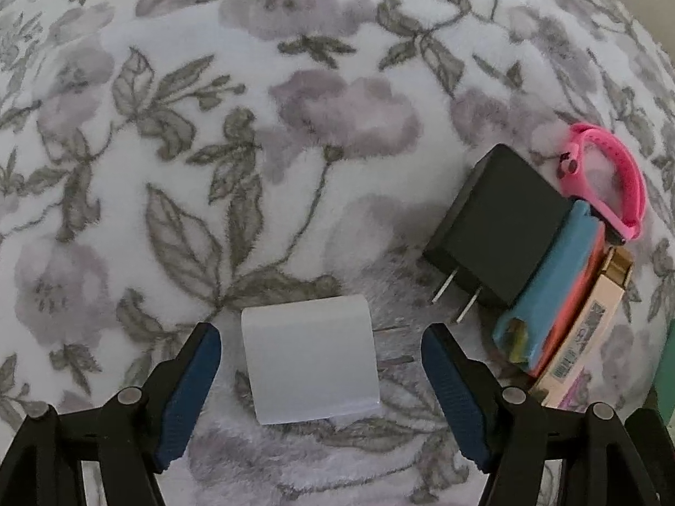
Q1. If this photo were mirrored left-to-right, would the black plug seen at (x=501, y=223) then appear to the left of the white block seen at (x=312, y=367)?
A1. yes

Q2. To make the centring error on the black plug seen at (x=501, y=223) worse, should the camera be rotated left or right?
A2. left

